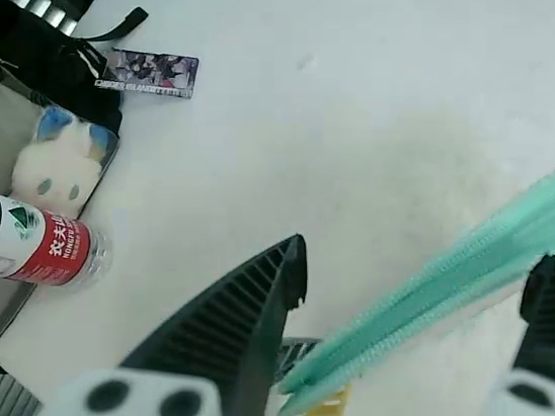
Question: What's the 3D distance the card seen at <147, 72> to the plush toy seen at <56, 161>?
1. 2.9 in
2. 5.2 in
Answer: 2

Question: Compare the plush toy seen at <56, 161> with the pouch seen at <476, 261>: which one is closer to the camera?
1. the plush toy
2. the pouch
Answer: 2

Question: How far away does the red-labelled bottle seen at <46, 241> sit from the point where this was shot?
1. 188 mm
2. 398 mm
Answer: 2

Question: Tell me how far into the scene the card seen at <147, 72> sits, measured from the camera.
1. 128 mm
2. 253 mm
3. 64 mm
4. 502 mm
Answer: 4

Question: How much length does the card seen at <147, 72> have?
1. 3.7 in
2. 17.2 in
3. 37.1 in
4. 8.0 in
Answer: 1

